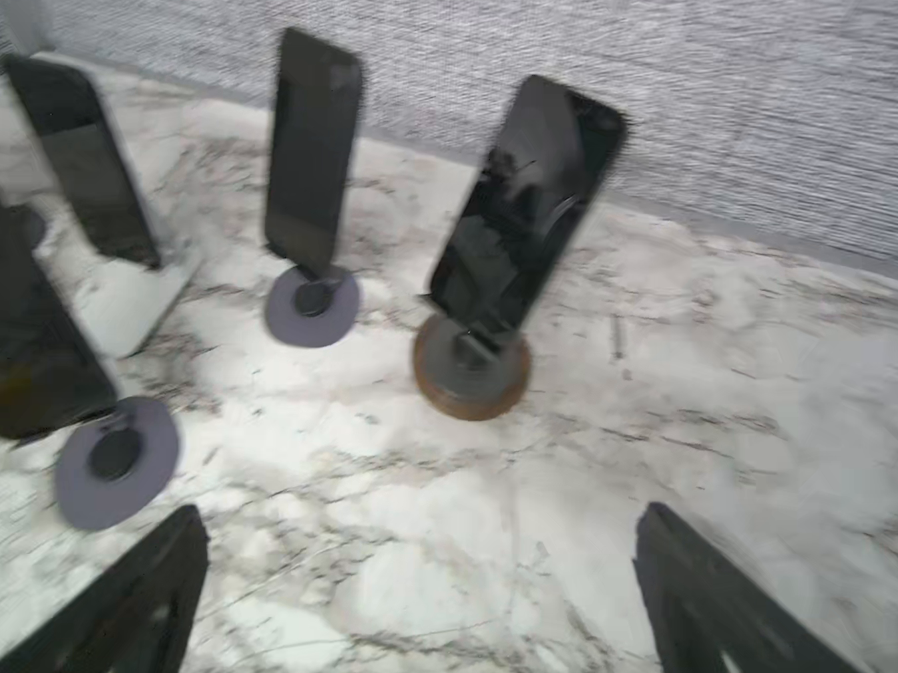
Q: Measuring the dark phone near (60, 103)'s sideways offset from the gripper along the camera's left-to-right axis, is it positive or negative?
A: Negative.
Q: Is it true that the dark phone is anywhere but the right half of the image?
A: Yes.
